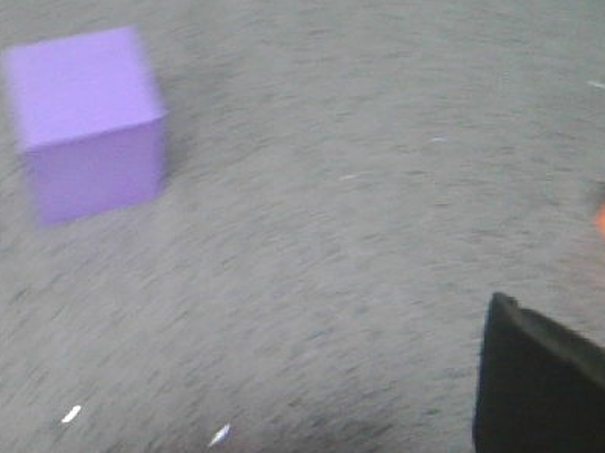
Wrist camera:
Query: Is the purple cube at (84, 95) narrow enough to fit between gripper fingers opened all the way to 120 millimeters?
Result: Yes
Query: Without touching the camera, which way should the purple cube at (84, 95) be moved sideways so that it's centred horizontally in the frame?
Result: right
